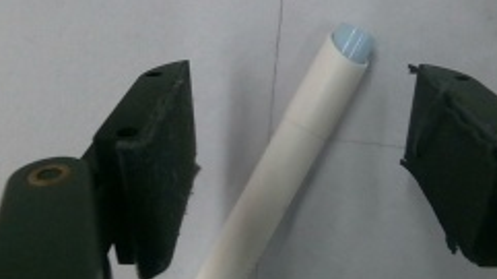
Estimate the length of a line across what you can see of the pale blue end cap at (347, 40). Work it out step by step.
Actual size ≈ 1.0 cm
Edge pixels: (333, 33), (370, 52)
Apparent size = √((370 - 333)² + (52 - 33)²) = 42 px
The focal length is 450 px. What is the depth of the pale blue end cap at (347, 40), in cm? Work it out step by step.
Depth = focal length · actual size / apparent size = 450 · 1.0 / 42 = 10.7 cm
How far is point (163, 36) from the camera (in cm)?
12.7
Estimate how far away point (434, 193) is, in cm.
9.6
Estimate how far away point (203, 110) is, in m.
0.128
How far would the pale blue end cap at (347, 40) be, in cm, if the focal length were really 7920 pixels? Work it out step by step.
Depth = focal length · actual size / apparent size = 7920 · 1.0 / 42 = 188.6 cm
